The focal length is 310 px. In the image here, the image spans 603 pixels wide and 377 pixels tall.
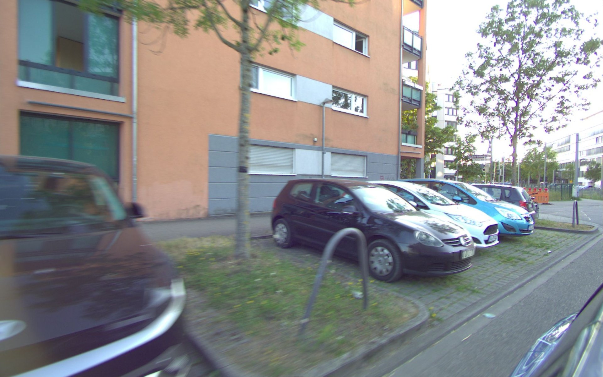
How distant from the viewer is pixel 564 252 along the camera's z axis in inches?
274

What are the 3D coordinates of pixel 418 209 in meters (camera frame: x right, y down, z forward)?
(2.23, 0.44, 5.76)

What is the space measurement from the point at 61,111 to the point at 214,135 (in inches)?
155

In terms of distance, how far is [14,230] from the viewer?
203 cm

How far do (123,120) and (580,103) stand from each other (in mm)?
14801

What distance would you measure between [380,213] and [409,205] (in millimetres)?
1124

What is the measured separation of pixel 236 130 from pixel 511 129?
39.3 ft

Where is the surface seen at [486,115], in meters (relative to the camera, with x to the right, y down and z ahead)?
(8.42, -2.97, 13.89)

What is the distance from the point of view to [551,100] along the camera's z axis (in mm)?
11260

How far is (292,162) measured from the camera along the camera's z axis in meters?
12.2

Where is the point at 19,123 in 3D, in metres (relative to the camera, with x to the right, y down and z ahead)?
(-6.33, -1.34, 7.09)

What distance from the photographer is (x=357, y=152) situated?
574 inches

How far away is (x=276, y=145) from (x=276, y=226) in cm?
551

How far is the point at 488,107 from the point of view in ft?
49.4

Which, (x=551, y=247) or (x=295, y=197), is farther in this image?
(x=551, y=247)

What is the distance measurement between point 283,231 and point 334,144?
25.3ft

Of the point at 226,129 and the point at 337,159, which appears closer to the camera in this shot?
the point at 226,129

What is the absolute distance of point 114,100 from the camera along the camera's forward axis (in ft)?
27.0

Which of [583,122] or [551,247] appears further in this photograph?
[583,122]

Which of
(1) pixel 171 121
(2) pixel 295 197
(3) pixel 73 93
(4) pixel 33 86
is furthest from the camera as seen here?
(1) pixel 171 121

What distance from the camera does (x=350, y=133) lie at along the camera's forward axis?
14.2 meters

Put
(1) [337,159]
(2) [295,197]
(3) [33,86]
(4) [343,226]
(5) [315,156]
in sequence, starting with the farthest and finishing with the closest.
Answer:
1. (1) [337,159]
2. (5) [315,156]
3. (3) [33,86]
4. (2) [295,197]
5. (4) [343,226]

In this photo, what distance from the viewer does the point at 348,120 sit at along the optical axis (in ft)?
46.4
